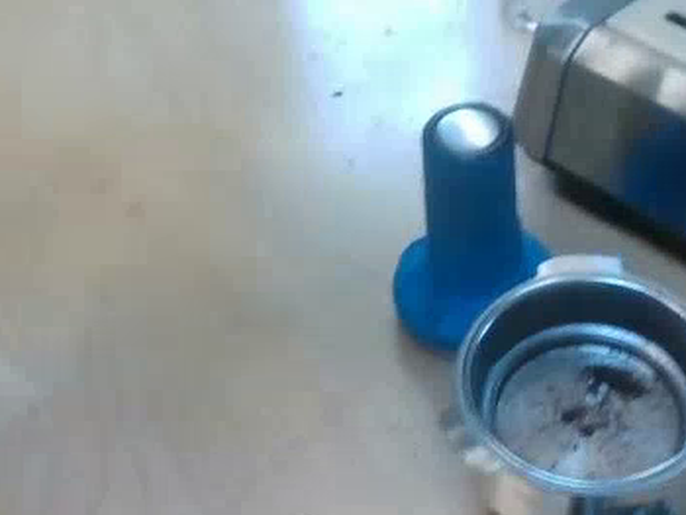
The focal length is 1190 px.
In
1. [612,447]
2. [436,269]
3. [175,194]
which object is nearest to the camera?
[612,447]

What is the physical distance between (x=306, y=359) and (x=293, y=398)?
0.051 feet

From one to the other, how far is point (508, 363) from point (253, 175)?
0.17 m

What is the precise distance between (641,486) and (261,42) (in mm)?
292

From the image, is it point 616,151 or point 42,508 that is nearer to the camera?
point 42,508

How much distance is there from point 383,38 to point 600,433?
9.59 inches

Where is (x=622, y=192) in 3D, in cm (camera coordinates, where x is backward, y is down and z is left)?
(-37.5, -2.0, -8.5)

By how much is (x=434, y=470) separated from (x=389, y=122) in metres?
0.16

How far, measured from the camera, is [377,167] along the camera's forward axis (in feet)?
1.40

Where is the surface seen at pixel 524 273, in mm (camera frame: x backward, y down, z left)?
(-354, 5, -53)

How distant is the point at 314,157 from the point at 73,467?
0.15m

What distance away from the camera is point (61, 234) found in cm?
42.3

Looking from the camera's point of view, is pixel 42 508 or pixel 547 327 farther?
pixel 42 508

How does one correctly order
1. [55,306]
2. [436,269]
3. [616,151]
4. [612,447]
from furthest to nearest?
1. [55,306]
2. [616,151]
3. [436,269]
4. [612,447]

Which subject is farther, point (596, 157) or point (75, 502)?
point (596, 157)

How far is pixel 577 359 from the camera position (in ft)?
0.97

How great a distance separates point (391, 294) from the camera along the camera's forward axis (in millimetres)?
383

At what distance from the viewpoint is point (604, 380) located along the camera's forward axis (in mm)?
290

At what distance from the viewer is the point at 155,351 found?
0.38m

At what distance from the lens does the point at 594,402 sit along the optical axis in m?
0.29

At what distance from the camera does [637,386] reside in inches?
11.34

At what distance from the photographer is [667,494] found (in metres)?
0.26

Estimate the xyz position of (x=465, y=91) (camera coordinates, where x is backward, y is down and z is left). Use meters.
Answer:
(-0.453, -0.061, -0.045)
